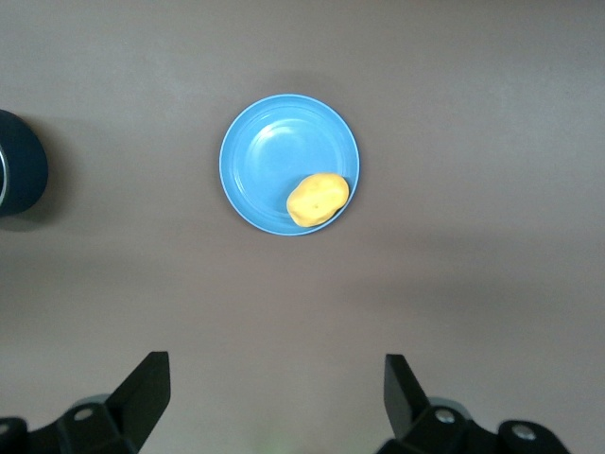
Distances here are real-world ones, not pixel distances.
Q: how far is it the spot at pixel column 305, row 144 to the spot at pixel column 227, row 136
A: 0.112 meters
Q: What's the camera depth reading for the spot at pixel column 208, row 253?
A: 0.574 meters
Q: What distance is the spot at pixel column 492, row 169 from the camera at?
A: 0.540 meters
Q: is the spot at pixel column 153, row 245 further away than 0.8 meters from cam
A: No
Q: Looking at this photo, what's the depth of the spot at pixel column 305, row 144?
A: 0.533 meters
